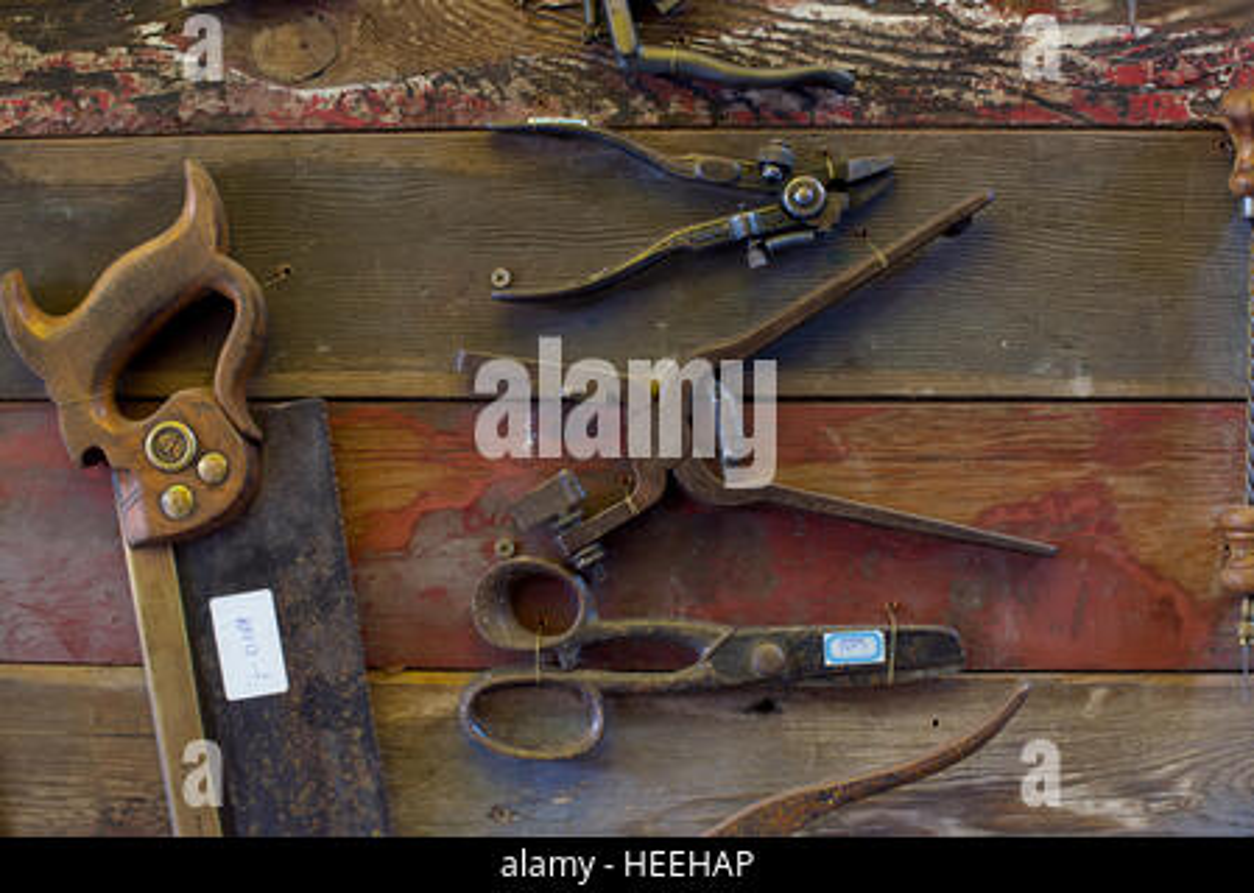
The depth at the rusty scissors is 0.64 meters.
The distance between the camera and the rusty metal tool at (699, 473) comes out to 0.63 meters.
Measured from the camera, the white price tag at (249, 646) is 0.65 meters away.
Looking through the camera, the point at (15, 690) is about 0.68 meters away.
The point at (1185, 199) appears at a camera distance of 0.65 meters.
